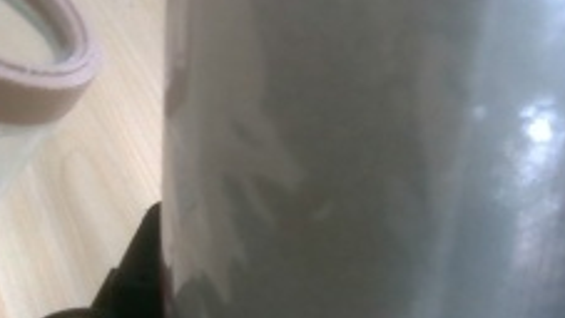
[request] Hey, which is nearer the camera, the spot at pixel (138, 50) or the spot at pixel (70, 48)?
[reply] spot at pixel (70, 48)
[request] Could you work out the distance between the spot at pixel (53, 204) and the spot at pixel (73, 180)? (in millimeters) Leave out the unit.
[reply] 24
[request] Tell me how far into the scene the spot at pixel (73, 180) sits, measured from the camera. (in millimeters) Leave out the unit.
[reply] 265
[request] Taking depth into account, what's the distance between the spot at pixel (70, 207) and the spot at pixel (28, 80)? (in millimeters) Leave out the unit.
[reply] 127
[request] Along the viewing direction, how far away is the spot at pixel (70, 207)? (in millimeters) Leave out the unit.
[reply] 252
[request] The spot at pixel (28, 80): less than 60 mm from camera? (yes/no)
[reply] no
[request] What distance is the spot at pixel (38, 120) from the camera at? (in millimeters) Leave out the unit.
[reply] 152
